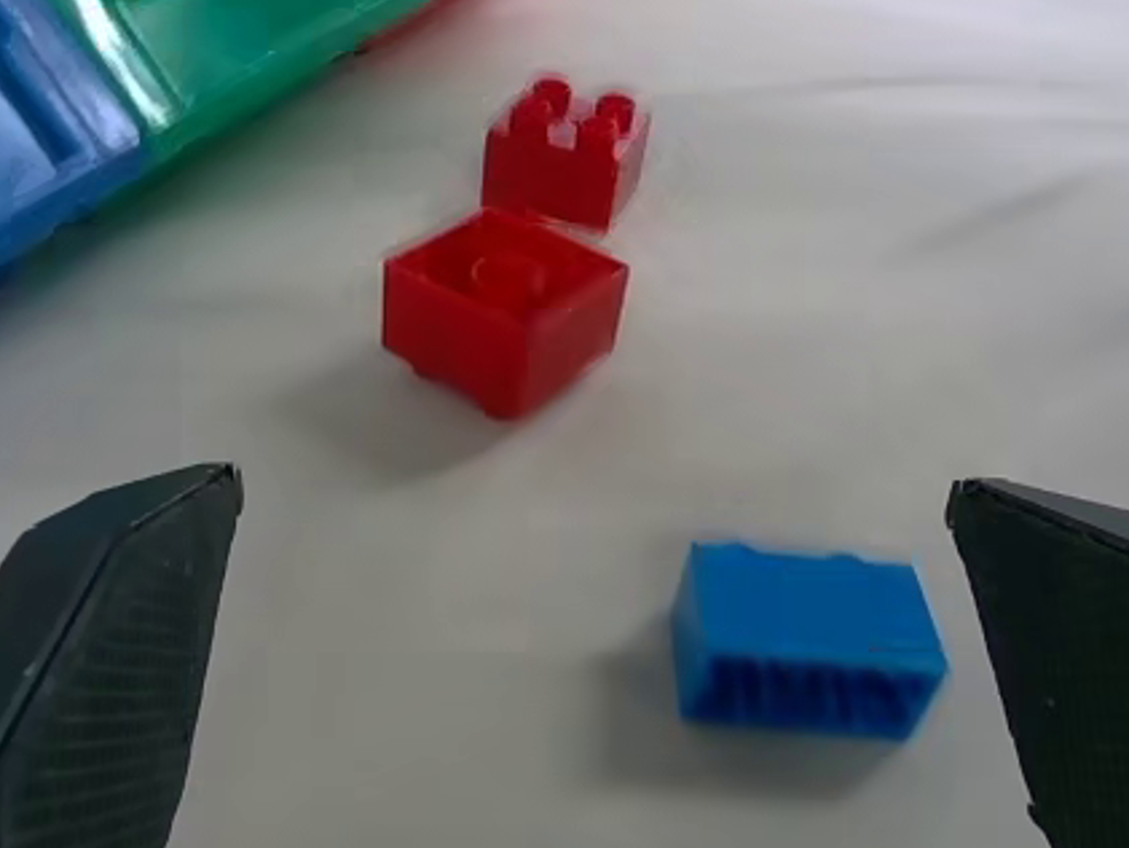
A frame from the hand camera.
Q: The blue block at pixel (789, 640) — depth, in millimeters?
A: 137 mm
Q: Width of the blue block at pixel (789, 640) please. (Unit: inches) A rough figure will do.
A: 1 in
